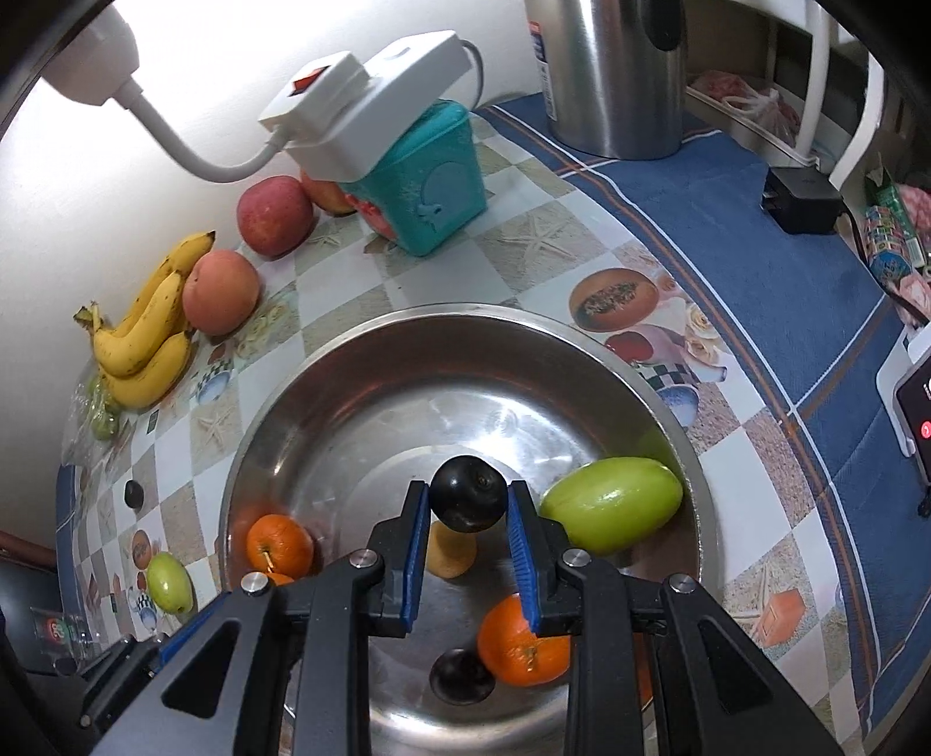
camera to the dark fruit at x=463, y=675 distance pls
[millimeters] 112 mm
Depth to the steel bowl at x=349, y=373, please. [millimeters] 175 mm
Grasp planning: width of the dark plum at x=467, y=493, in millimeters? 27 mm
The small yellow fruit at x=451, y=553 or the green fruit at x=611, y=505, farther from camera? The small yellow fruit
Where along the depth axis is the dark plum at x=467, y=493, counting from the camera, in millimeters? 109 mm
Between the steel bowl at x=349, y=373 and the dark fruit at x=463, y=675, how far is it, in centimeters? 15.1 cm
